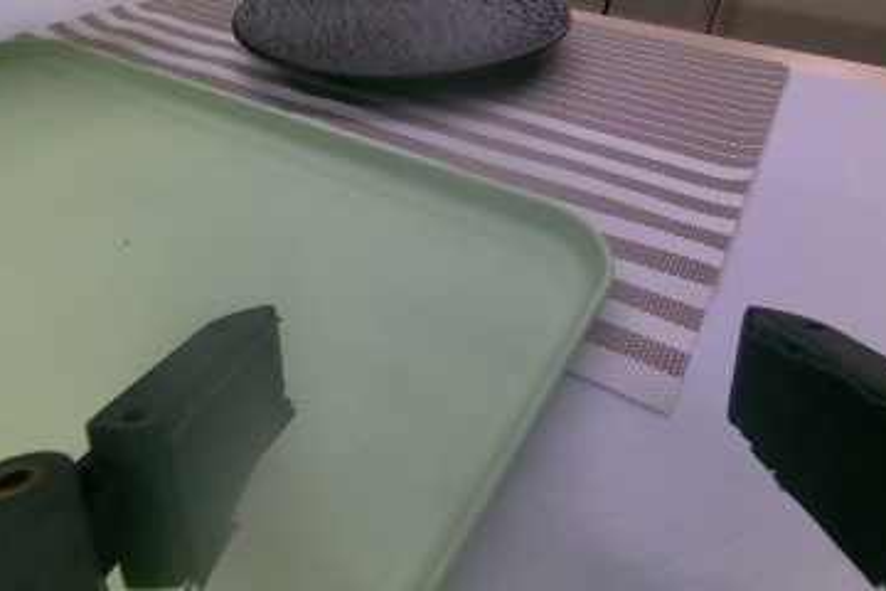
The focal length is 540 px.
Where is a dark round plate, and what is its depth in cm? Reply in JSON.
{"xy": [382, 40], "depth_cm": 33.1}
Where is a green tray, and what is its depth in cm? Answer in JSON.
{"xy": [151, 205], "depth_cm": 21.7}
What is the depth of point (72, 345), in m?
0.167
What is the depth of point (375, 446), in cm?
14.6
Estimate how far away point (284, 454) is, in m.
0.144
